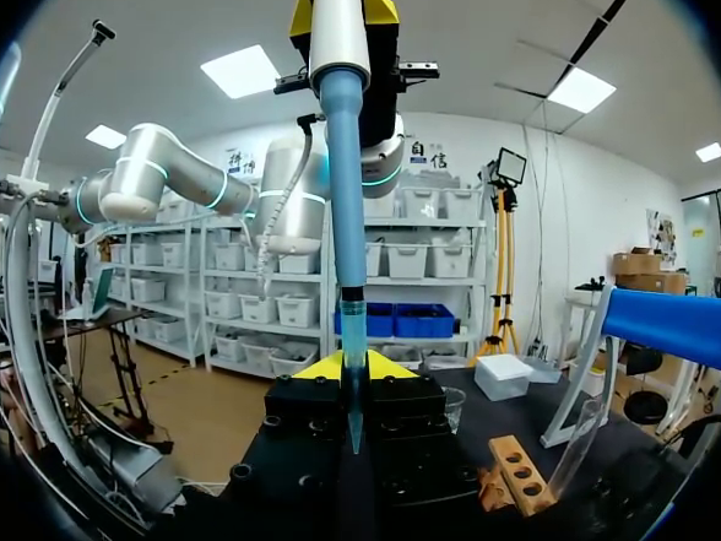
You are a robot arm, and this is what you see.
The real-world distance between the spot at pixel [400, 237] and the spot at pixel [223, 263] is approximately 1.55 m.
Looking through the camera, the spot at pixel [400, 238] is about 2.17 m away.
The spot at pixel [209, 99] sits 1.83 m from the camera.
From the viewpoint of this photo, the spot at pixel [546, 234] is 2.18 m away.
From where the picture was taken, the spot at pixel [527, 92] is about 1.59 m away.
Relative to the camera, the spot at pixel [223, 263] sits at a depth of 2.03 m.
